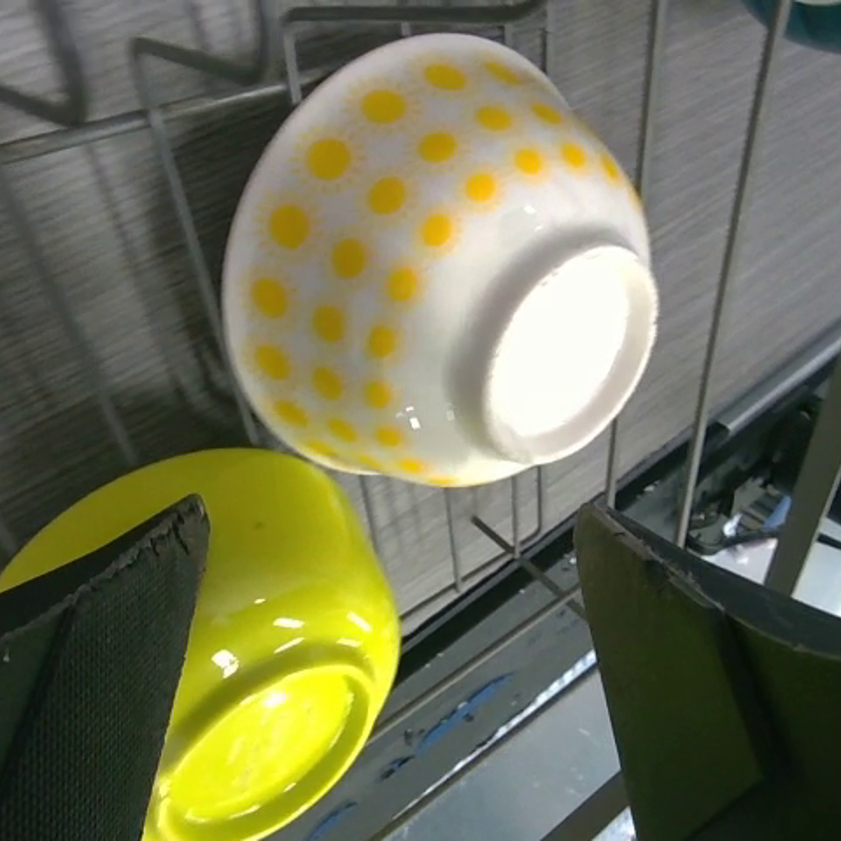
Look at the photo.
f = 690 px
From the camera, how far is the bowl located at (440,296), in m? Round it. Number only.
0.14
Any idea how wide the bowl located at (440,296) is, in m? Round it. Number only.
0.10
